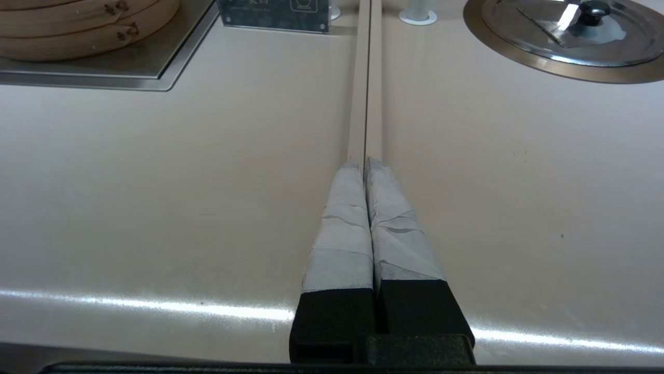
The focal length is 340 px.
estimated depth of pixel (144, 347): 20 cm
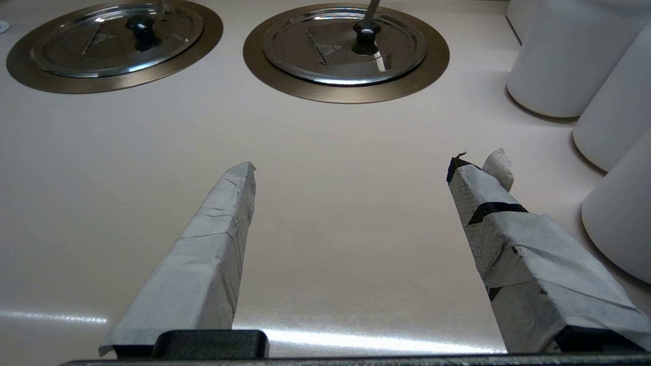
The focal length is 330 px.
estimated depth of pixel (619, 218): 24 cm
